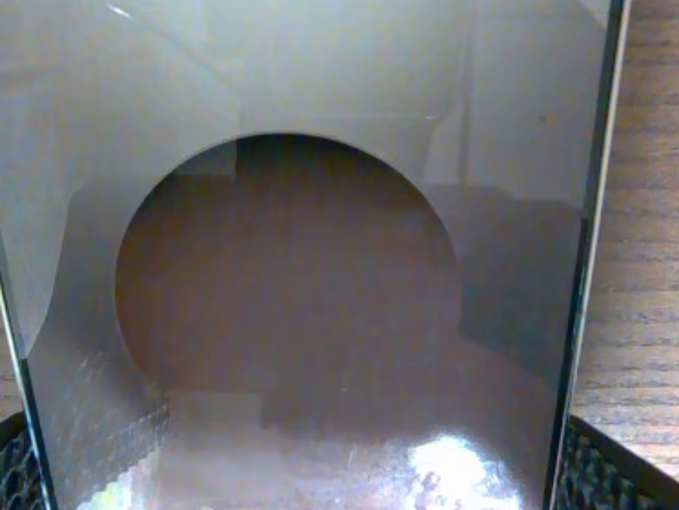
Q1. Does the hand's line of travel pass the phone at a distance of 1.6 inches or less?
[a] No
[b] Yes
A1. [a] No

